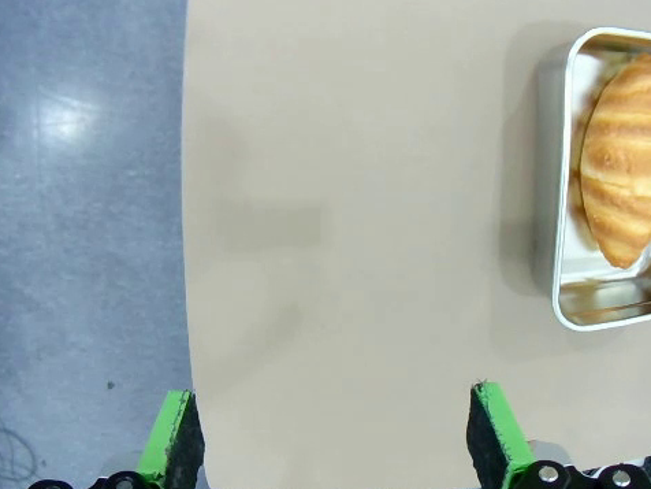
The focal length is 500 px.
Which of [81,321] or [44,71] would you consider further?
[81,321]

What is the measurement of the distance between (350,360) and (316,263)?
0.079m

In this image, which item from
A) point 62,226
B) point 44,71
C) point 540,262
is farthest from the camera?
point 62,226

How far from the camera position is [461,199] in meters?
0.316

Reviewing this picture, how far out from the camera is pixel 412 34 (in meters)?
0.283

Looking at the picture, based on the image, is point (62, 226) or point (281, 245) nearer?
point (281, 245)

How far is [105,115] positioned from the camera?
1.111 m

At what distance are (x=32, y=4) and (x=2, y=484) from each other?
167.7 cm

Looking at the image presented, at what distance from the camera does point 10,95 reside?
1.076 metres

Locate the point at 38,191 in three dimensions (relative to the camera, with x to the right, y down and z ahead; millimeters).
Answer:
(-755, -147, 1156)

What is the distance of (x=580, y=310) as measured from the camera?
314 millimetres

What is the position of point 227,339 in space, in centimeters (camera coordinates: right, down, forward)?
(-6.9, 6.6, 34.1)

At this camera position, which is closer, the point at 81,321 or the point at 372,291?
the point at 372,291

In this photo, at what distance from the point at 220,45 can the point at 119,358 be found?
1.237m

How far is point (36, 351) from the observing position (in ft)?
4.252

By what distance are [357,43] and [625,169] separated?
0.179 metres

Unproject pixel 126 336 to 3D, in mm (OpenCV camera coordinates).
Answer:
(-554, 248, 1289)

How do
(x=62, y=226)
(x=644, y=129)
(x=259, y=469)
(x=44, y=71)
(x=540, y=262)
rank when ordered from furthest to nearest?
(x=62, y=226) > (x=44, y=71) > (x=259, y=469) > (x=540, y=262) > (x=644, y=129)

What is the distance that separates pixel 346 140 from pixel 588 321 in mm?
202

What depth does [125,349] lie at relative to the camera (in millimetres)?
1303

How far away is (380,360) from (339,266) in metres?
0.080

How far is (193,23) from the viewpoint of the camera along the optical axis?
10.84 inches

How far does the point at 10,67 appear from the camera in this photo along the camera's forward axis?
41.48 inches
